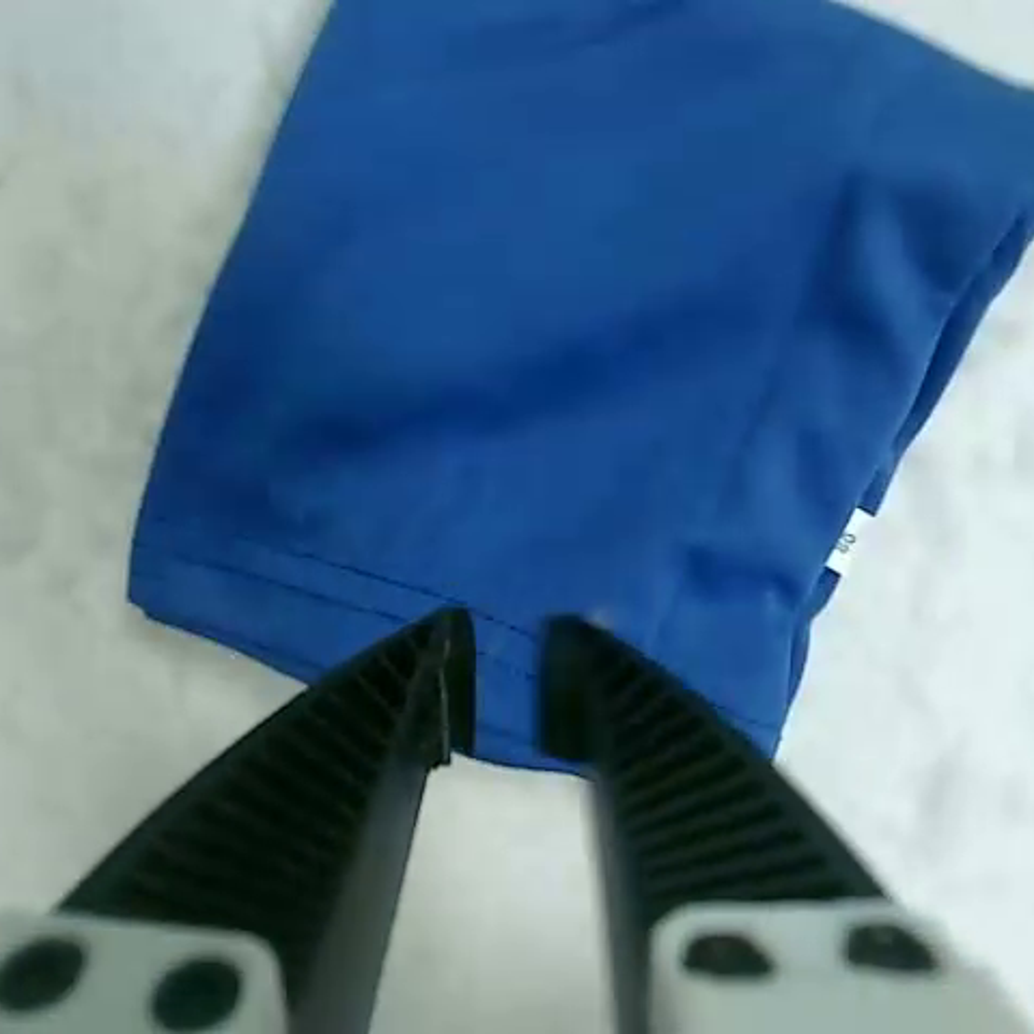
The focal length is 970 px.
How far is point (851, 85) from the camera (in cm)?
19.9
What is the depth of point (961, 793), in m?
0.22
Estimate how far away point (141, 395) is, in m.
0.23
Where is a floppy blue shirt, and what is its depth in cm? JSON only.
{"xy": [604, 291], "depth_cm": 20.6}
